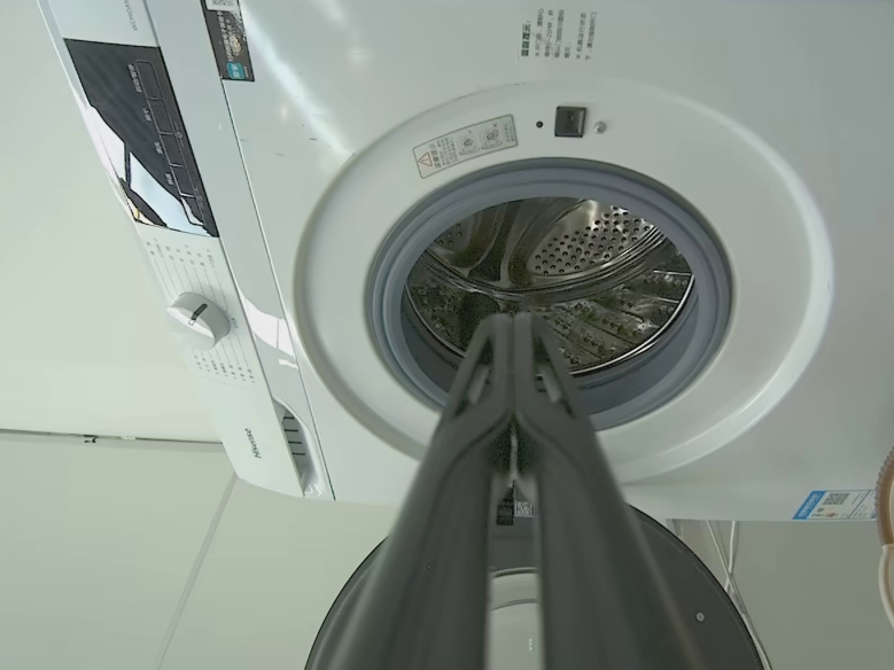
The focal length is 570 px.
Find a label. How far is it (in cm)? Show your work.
Position in the image: (481, 138)
Edge pixels: (416, 162), (515, 128)
Apparent size = sqrt((515 - 416)**2 + (162 - 128)**2) = 105 px
True size ~ 8.0 cm
Distance = focal length * true size / apparent size = 570 * 8.0 / 105 = 43.4 cm
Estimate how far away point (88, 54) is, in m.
0.384
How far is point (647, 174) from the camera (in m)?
0.441
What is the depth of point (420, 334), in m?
0.614
